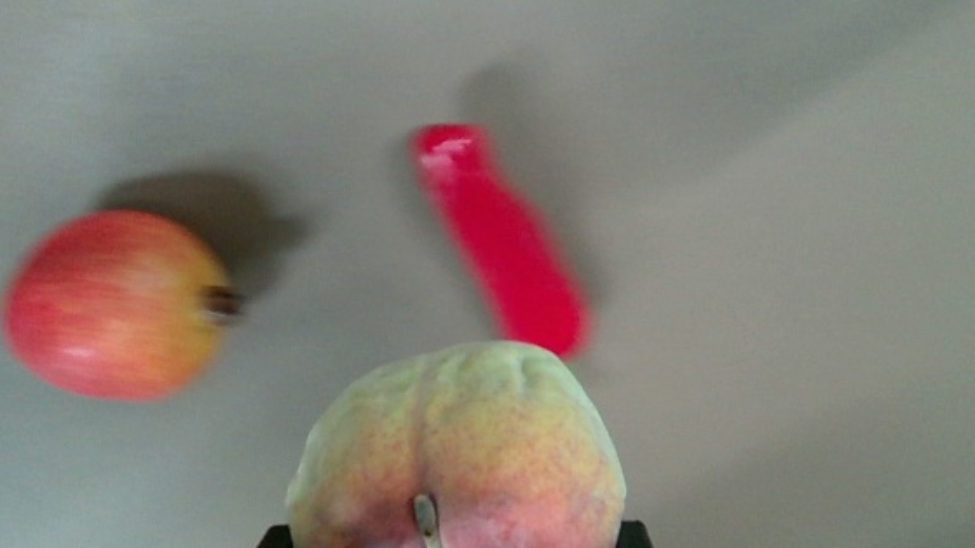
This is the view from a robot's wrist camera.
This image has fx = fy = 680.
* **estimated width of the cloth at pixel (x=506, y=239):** 3.6 centimeters.
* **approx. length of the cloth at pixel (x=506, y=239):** 12.1 centimeters.
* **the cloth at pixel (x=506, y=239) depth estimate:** 28.5 centimeters.
